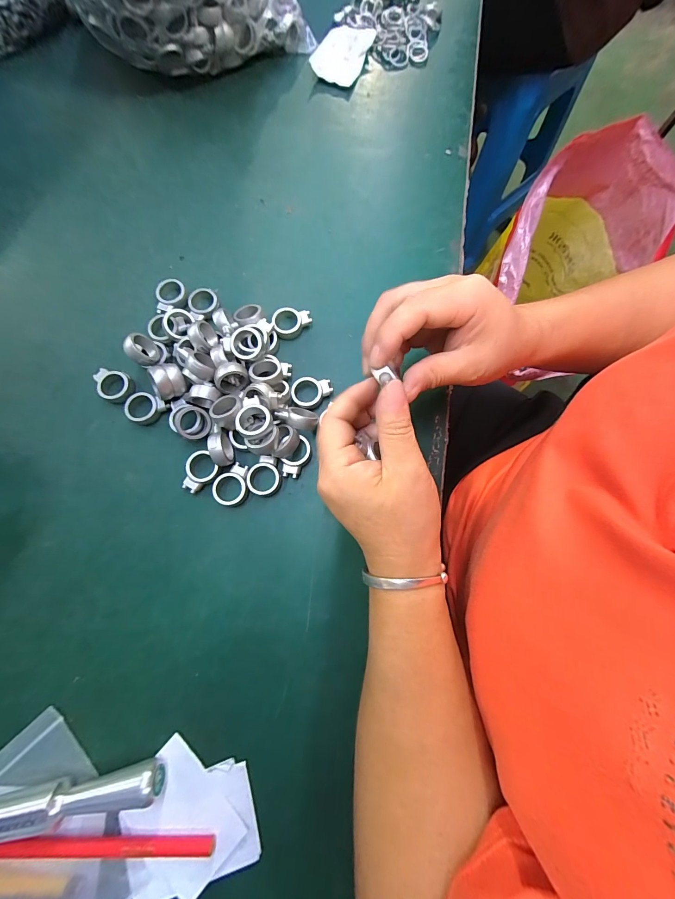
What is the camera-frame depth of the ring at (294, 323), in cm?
28.9
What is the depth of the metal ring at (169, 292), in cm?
29.7
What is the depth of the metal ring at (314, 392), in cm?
27.7
